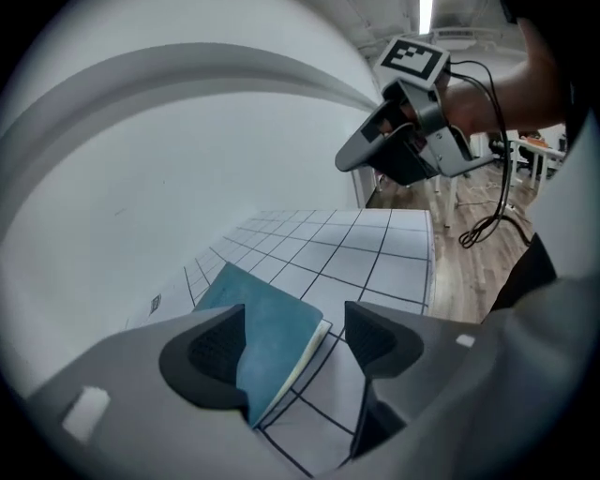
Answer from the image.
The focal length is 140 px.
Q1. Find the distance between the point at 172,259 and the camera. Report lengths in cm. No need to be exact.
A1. 39

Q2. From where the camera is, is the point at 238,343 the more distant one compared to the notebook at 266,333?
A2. no

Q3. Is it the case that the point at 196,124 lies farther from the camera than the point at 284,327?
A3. yes

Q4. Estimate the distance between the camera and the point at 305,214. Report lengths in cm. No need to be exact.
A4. 40

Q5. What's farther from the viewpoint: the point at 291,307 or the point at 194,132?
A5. point at 194,132

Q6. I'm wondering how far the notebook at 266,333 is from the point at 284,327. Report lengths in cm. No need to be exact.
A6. 2

